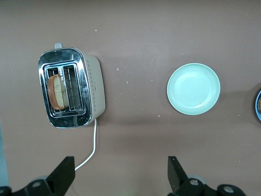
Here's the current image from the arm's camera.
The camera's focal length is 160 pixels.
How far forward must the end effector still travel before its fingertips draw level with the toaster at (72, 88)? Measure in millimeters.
341mm.
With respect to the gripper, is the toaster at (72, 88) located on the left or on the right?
left
